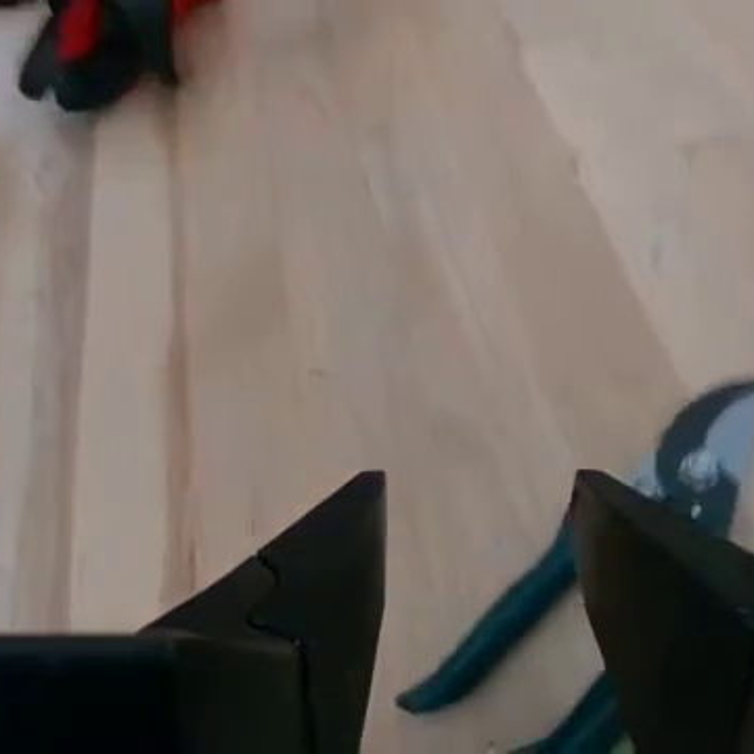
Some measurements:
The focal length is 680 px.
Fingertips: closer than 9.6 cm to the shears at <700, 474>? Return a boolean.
False
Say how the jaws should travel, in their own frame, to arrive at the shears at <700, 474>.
8.6 cm to the right, 5.2 cm down, 10.2 cm forward
